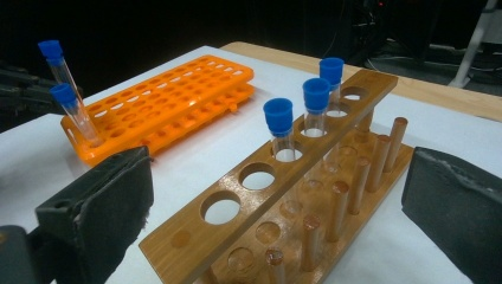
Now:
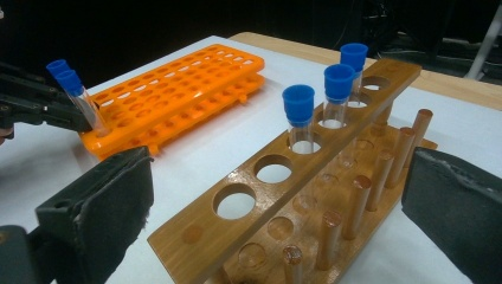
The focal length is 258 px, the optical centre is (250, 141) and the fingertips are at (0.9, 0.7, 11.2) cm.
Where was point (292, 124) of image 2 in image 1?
[274, 134]
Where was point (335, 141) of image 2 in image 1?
[316, 149]
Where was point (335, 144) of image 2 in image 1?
[316, 152]
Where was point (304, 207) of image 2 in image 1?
[291, 212]
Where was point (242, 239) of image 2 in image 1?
[227, 242]
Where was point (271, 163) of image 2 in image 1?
[256, 171]
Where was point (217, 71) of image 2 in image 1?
[208, 82]
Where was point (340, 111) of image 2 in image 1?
[320, 121]
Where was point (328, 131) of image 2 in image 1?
[309, 140]
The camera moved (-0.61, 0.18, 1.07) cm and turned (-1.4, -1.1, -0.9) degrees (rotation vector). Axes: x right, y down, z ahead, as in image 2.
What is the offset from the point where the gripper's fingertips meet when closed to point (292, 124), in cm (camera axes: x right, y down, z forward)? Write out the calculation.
Match in image 1: (274, 134)
Lens distortion: small
With the camera's turn undone = (274, 134) rotated by (1.4, 1.1, 0.9) degrees = (279, 128)
Parallax in x = 279 - 292 = -13 px
Pixels from centre = 279 - 250 = 29 px
Depth = (focal length * move right - pixels from centre * move ahead) / parallax = (258 * (-0.61) - 29 * 1.07) / (-13) = (-157.38 - 31.03) / (-13) = -188.41 / (-13) = 14.5 cm
Right of the camera = (x - centre x) * depth / focal length = (292 - 250) * 14.5 / 258 = 2.4 cm
Down from the camera = (y - centre y) * depth / focal length = (124 - 141) * 14.5 / 258 = -1.0 cm
Offset = (right, down, depth) - fingertips = (2.4, -1.0, 14.5) - (0.9, 0.7, 11.2) = (1.5, -1.7, 3.3) cm
Between the fingers? no
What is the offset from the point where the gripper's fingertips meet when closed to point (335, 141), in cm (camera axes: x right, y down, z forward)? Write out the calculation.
Match in image 1: (316, 149)
Lens distortion: small
With the camera's turn undone = (316, 149) rotated by (1.4, 1.1, 0.9) degrees = (321, 144)
Parallax in x = 321 - 335 = -14 px
Pixels from centre = 321 - 250 = 71 px
Depth = (focal length * move right - pixels from centre * move ahead) / parallax = (258 * (-0.61) - 71 * 1.07) / (-14) = (-157.38 - 75.97) / (-14) = -233.35 / (-14) = 16.7 cm
Right of the camera = (x - centre x) * depth / focal length = (335 - 250) * 16.7 / 258 = 5.5 cm
Down from the camera = (y - centre y) * depth / focal length = (141 - 141) * 16.7 / 258 = 0.0 cm
Offset = (right, down, depth) - fingertips = (5.5, 0.0, 16.7) - (0.9, 0.7, 11.2) = (4.6, -0.7, 5.5) cm
Between the fingers? no
